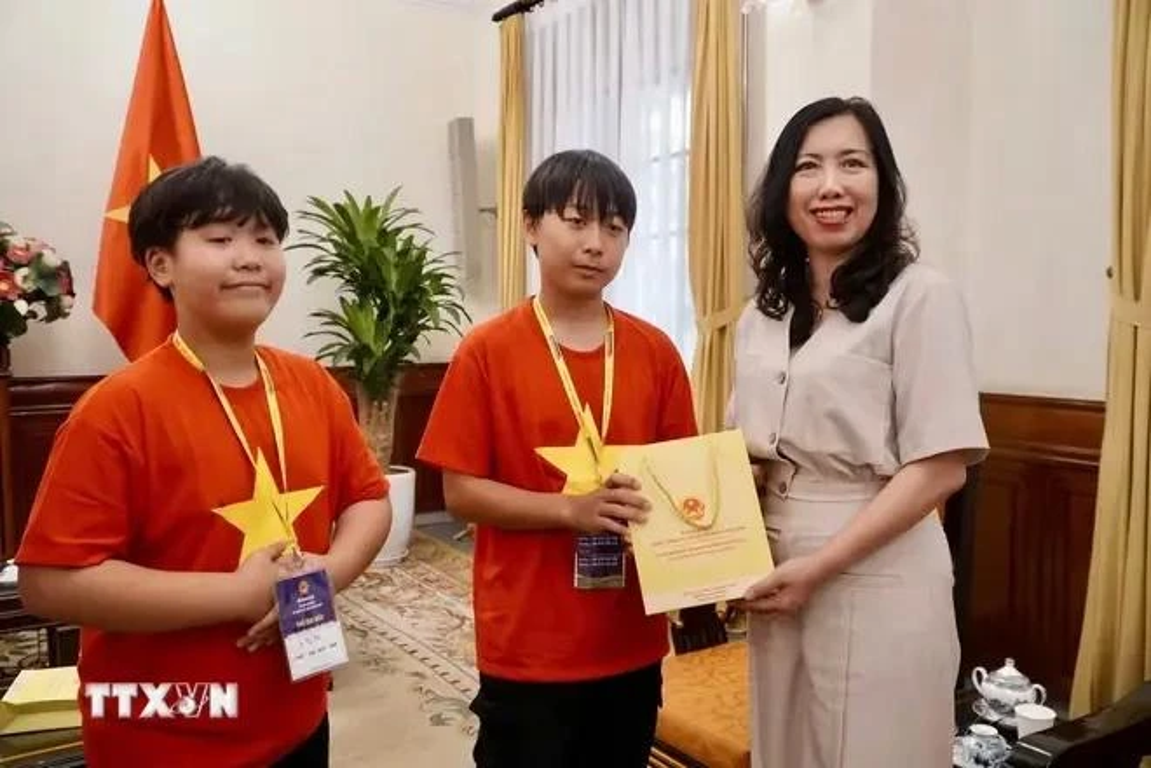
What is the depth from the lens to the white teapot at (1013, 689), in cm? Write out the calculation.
Opposite edges: (982, 701), (1042, 685)
Actual size parallel to the image plane ≈ 13.9 cm
Apparent size = √((1042 − 982)² + (701 − 685)²) = 62 px
Focal length ≈ 890 px
Distance from the camera = focal length × actual size / apparent size = 890 × 13.9 / 62 = 199.5 cm
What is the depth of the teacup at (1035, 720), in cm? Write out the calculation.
Opposite edges: (1014, 716), (1057, 716)
Actual size parallel to the image plane ≈ 9.0 cm
Apparent size = 1057 − 1014 = 43 px
Distance from the camera = focal length × actual size / apparent size = 890 × 9.0 / 43 = 186.3 cm
